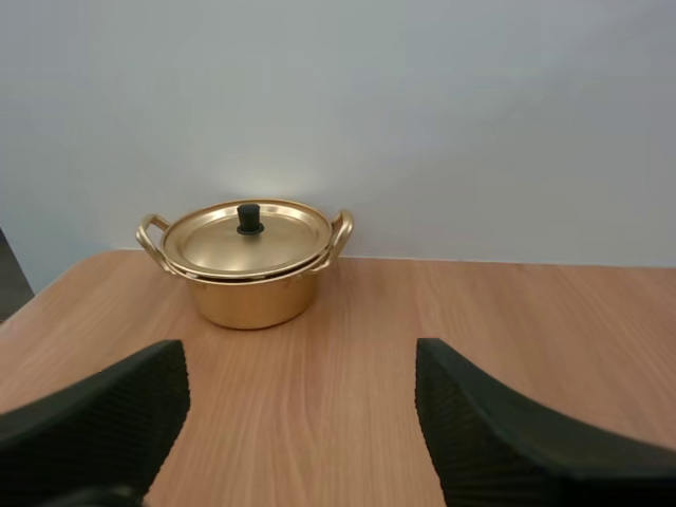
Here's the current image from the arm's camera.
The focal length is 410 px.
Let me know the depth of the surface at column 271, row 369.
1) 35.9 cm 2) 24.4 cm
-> 1)
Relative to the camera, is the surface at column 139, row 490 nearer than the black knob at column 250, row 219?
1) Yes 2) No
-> 1)
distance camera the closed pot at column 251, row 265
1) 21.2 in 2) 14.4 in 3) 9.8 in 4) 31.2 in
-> 2)
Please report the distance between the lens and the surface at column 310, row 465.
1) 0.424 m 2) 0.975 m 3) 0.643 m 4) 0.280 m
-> 4)
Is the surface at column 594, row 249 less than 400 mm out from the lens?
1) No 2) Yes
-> 1)
